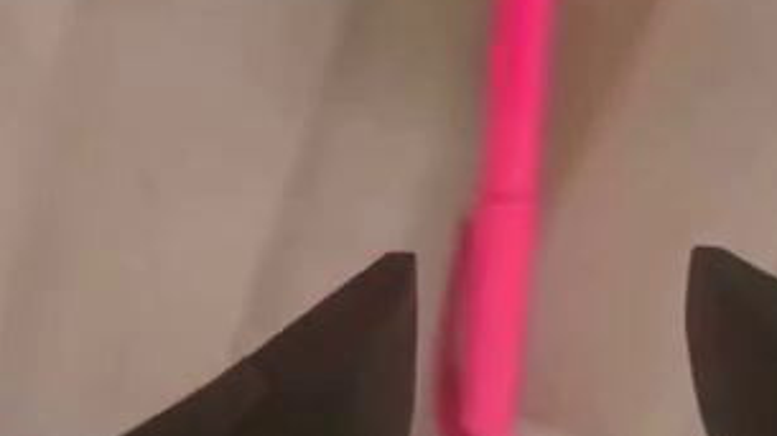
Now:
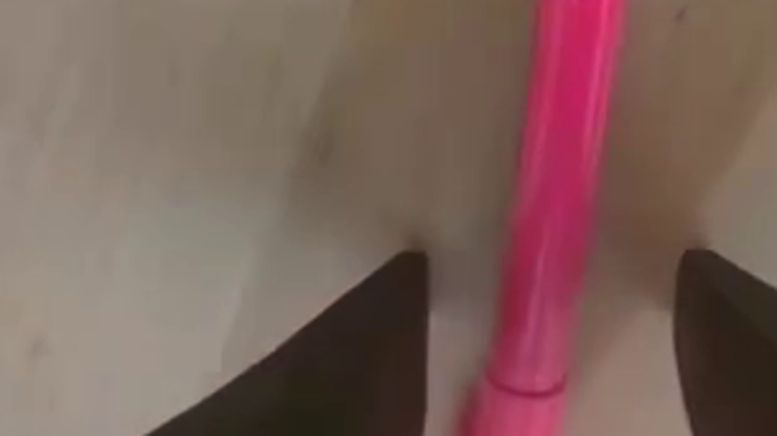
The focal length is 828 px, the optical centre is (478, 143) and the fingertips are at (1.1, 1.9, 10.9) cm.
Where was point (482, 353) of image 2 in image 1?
[470, 170]
